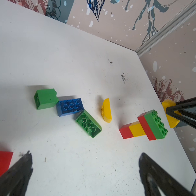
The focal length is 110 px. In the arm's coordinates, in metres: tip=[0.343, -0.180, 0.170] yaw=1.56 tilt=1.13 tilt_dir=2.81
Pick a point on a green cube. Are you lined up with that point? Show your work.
Green cube: at (45, 99)
Going straight down, the gripper lands at: (39, 164)
Error right in the image ≈ -0.018 m (measured in the arm's xy plane; from this camera angle, the point appears right of the landing spot)
Error up in the image ≈ 0.109 m
Image right, in the arm's axes = (cos(yaw), sin(yaw)) = (cos(1.56), sin(1.56)) = (0.011, 1.000)
Image up, in the arm's axes = (-sin(yaw), cos(yaw)) = (-1.000, 0.011)
Move = error right × image right + error up × image up = -0.018 × (0.011, 1.000) + 0.109 × (-1.000, 0.011) = (-0.109, -0.017) m
Goal = tip + move = (0.343, -0.180) + (-0.109, -0.017) = (0.234, -0.197) m
Length of the move = √((-0.109)² + (-0.017)²) = 0.110 m
Lined up (within 0.02 m)? 0.110 ≥ 0.02, so no
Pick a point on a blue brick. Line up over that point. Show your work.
Blue brick: at (70, 106)
Going straight down, the gripper lands at: (39, 164)
Error right in the image ≈ 0.048 m
Error up in the image ≈ 0.119 m
Image right, in the arm's axes = (cos(yaw), sin(yaw)) = (cos(1.56), sin(1.56)) = (0.011, 1.000)
Image up, in the arm's axes = (-sin(yaw), cos(yaw)) = (-1.000, 0.011)
Move = error right × image right + error up × image up = 0.048 × (0.011, 1.000) + 0.119 × (-1.000, 0.011) = (-0.118, 0.049) m
Goal = tip + move = (0.343, -0.180) + (-0.118, 0.049) = (0.225, -0.131) m
Length of the move = √((-0.118)² + 0.049²) = 0.128 m
Lined up already (within 0.02 m)? 0.128 ≥ 0.02, so no
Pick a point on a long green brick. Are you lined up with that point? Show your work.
Long green brick: at (88, 123)
Going straight down, the gripper lands at: (39, 164)
Error right in the image ≈ 0.098 m
Error up in the image ≈ 0.085 m
Image right, in the arm's axes = (cos(yaw), sin(yaw)) = (cos(1.56), sin(1.56)) = (0.011, 1.000)
Image up, in the arm's axes = (-sin(yaw), cos(yaw)) = (-1.000, 0.011)
Move = error right × image right + error up × image up = 0.098 × (0.011, 1.000) + 0.085 × (-1.000, 0.011) = (-0.084, 0.099) m
Goal = tip + move = (0.343, -0.180) + (-0.084, 0.099) = (0.259, -0.081) m
Length of the move = √((-0.084)² + 0.099²) = 0.130 m
Lined up (within 0.02 m)? 0.130 ≥ 0.02, so no
